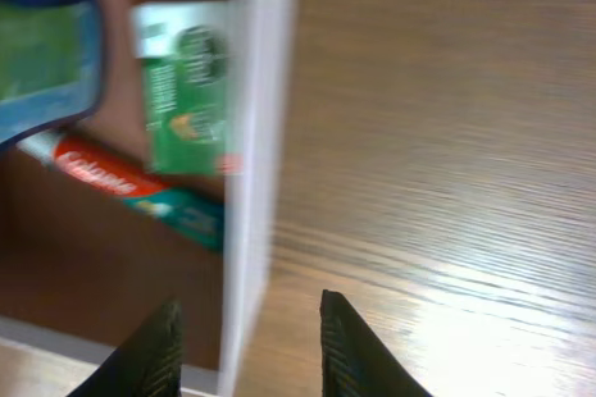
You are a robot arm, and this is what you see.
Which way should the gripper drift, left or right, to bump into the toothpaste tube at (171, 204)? left
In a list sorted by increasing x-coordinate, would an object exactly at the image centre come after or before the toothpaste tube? after
